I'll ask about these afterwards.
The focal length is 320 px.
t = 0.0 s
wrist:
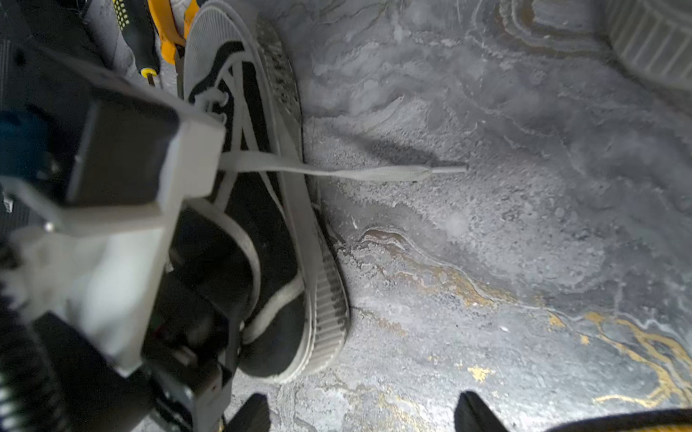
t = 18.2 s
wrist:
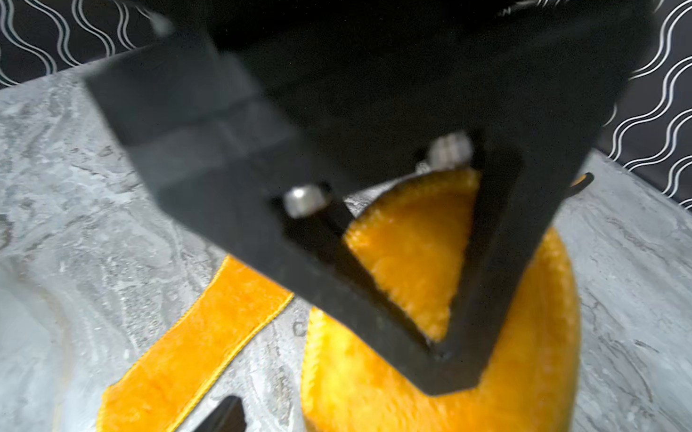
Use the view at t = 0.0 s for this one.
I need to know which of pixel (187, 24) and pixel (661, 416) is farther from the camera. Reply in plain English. Pixel (187, 24) sits farther back.
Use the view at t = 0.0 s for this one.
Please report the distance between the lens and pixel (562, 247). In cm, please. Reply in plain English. 13.7 cm from the camera.
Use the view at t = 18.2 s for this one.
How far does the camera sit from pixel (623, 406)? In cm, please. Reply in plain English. It's roughly 25.8 cm from the lens.
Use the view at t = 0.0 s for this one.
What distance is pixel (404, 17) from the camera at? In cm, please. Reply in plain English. About 18.3 cm.
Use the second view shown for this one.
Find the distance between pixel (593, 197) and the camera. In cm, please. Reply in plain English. Estimated at 38.9 cm.
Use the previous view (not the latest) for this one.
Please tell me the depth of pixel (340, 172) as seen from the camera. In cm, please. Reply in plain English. It's roughly 21.1 cm from the lens.
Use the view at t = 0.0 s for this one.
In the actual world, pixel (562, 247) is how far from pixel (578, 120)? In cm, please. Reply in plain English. My estimate is 5.2 cm.
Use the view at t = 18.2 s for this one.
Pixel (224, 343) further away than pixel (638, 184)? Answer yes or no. No.
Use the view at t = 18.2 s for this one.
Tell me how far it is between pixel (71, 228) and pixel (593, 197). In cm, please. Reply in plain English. Straight line: 58.9 cm.
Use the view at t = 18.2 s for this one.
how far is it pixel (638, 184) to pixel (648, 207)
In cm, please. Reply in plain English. roughly 3.7 cm
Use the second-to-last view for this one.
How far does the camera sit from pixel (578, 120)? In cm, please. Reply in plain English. About 13.3 cm from the camera.
